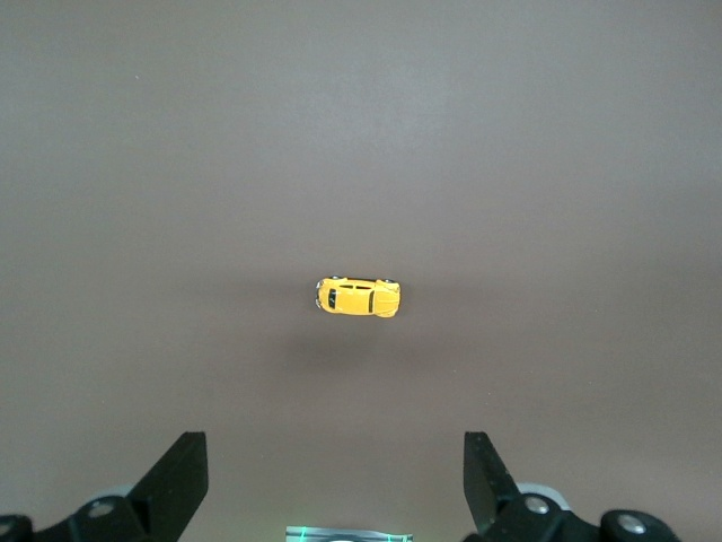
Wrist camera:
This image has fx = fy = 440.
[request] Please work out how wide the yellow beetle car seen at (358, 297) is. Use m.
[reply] 0.046 metres
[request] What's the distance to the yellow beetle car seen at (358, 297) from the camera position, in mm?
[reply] 555 millimetres
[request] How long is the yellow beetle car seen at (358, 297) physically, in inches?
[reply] 4.3 inches
